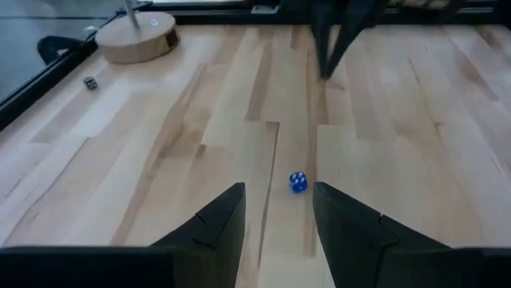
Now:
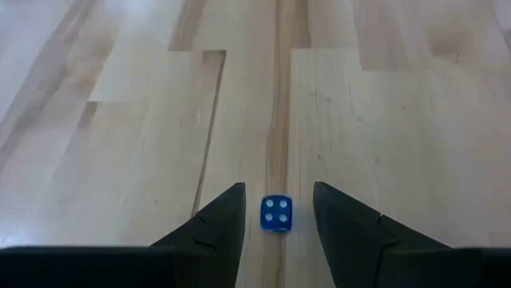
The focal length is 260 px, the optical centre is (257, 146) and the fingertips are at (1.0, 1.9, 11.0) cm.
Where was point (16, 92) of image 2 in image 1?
[156, 136]
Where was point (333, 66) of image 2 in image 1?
[341, 136]
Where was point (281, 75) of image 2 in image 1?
[312, 139]
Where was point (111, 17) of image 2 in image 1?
[208, 97]
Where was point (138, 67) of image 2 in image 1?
[228, 127]
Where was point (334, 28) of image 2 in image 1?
[342, 115]
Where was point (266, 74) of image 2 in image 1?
[303, 137]
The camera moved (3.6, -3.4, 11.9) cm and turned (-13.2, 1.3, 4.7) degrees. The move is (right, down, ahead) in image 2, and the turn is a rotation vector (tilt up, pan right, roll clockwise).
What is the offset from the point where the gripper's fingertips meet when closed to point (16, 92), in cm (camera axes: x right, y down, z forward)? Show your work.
In image 1: (156, 136)
Lens distortion: small
Without the rotation = (156, 136) rotated by (13.2, -1.3, -4.7) degrees = (143, 83)
Shift in x = 143 - 16 = 127 px
Pixels from centre = 143 - 257 = -114 px
Depth = (focal length · move right - pixels from centre · move ahead) / shift = (260 · 3.6 - (-114) · 11.9) / 127 = (936 - (-1356.6)) / 127 = 2292.6 / 127 = 18.1 cm
Right of the camera ≈ -17.1 cm
Down from the camera ≈ -3.8 cm
From the fingertips = (right, down, depth) - fingertips = (-17.1, -3.8, 18.1) - (1.0, 1.9, 11.0) = (-18.1, -5.7, 7.1) cm
Would closing now pinch that exact spot? no
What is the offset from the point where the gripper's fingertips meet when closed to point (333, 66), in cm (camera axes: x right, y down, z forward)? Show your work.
In image 1: (341, 136)
Lens distortion: small
Without the rotation = (341, 136) rotated by (13.2, -1.3, -4.7) degrees = (334, 68)
Shift in y = 68 - 66 = 2 px, too small to triangulate
Estimated depth ≈ 16.3 cm
Right of the camera = (x - centre x) · depth / focal length = (333 - 257) · 16.3 / 260 = 4.8 cm
Down from the camera = (y - centre y) · depth / focal length = (66 - 146) · 16.3 / 260 = -5.0 cm
From the fingertips = (right, down, depth) - fingertips = (4.8, -5.0, 16.3) - (1.0, 1.9, 11.0) = (3.8, -6.9, 5.3) cm
Would closing now pinch that exact spot? no
